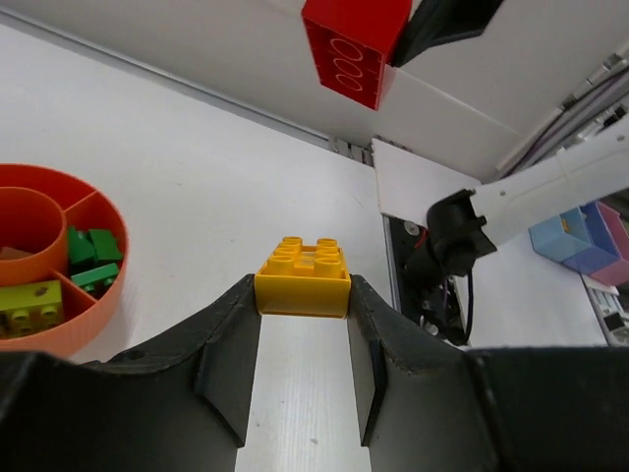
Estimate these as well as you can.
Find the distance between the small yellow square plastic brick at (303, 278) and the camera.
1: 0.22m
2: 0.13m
2
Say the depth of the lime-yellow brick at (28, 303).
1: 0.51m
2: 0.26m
2
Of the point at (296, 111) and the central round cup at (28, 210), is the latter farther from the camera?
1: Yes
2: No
2
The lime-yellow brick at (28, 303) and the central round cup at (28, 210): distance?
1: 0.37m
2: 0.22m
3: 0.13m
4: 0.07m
4
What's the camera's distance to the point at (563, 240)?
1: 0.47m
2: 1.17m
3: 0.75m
3
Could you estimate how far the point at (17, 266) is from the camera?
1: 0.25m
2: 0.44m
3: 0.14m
1
